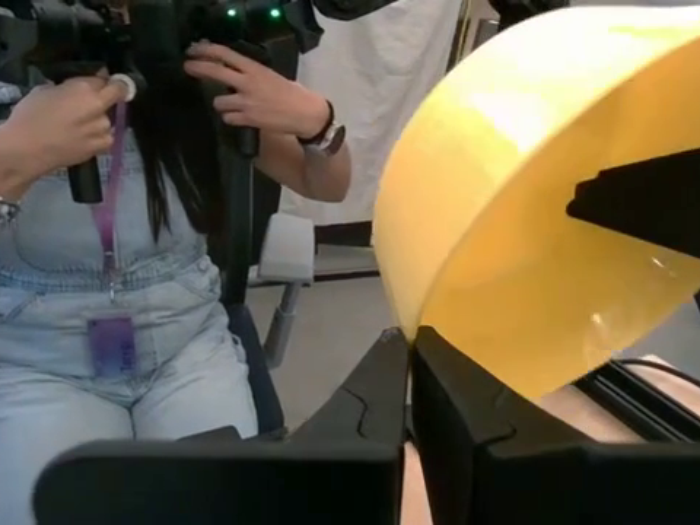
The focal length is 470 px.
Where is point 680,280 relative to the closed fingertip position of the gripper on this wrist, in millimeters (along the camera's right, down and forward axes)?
(101, -13, 49)

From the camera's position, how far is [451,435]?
71mm

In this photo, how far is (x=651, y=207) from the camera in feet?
0.414

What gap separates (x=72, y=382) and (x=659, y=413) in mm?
720

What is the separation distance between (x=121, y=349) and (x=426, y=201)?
24.15 inches

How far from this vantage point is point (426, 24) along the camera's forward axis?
6.290 feet

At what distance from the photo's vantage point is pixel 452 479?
72 mm

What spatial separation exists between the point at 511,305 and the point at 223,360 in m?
0.610

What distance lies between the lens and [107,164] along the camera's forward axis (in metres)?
0.573

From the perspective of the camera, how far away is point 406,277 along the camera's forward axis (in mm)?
104

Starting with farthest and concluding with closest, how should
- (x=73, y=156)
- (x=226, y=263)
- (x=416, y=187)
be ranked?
1. (x=226, y=263)
2. (x=73, y=156)
3. (x=416, y=187)

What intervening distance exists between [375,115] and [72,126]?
1.700 m

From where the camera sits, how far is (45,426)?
0.567 metres

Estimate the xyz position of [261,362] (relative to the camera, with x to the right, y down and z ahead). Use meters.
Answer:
(-0.159, 0.180, 0.853)

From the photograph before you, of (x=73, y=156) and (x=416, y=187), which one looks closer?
(x=416, y=187)

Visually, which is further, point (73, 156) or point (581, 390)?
point (581, 390)

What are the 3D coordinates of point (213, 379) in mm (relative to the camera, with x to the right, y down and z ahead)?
(-194, 167, 674)

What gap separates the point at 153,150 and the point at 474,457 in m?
0.624

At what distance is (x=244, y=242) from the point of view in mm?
810

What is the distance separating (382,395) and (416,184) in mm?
58

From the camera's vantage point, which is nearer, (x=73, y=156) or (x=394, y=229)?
(x=394, y=229)

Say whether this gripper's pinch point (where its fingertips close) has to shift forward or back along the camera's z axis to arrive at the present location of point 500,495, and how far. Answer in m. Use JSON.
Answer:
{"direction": "back", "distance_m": 0.055}

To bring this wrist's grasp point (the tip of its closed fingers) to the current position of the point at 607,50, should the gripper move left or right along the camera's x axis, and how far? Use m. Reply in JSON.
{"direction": "right", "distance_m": 0.035}

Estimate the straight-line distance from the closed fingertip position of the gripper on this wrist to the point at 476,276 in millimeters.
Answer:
66

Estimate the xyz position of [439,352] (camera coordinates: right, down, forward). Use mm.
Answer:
(17, 17, 90)

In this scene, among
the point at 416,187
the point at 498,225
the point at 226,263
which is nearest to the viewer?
the point at 416,187

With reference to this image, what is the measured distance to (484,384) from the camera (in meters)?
0.075
